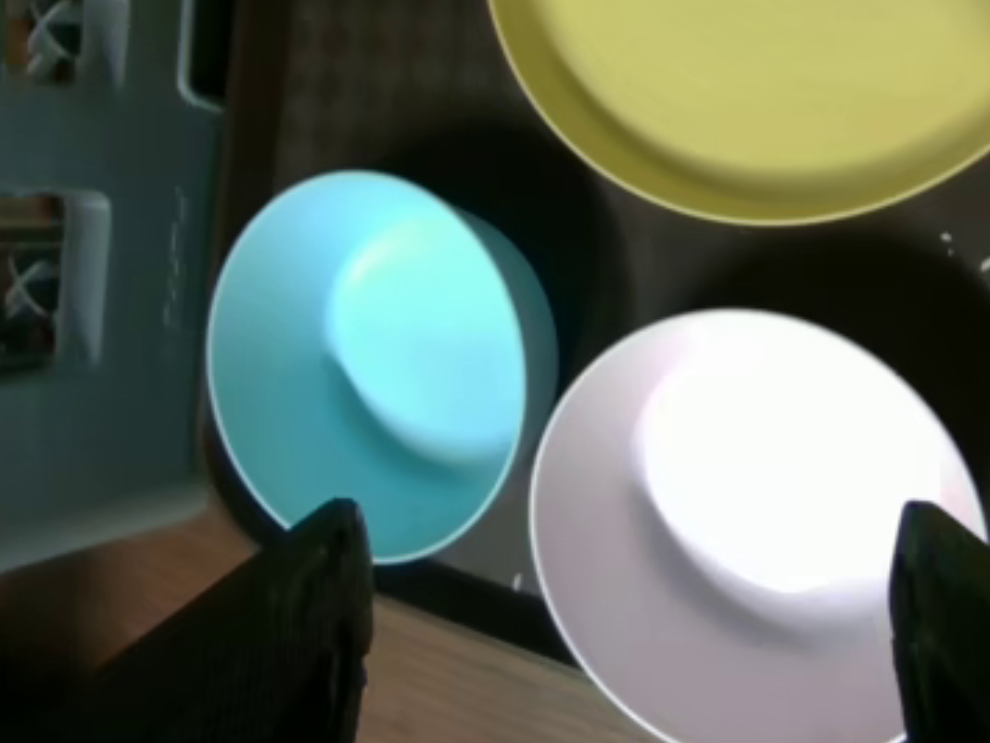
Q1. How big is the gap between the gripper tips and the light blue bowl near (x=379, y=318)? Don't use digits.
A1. Twenty-five centimetres.

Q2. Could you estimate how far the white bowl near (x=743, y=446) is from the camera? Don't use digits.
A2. Twenty-seven centimetres.

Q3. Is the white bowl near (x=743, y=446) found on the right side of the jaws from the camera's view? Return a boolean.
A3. True

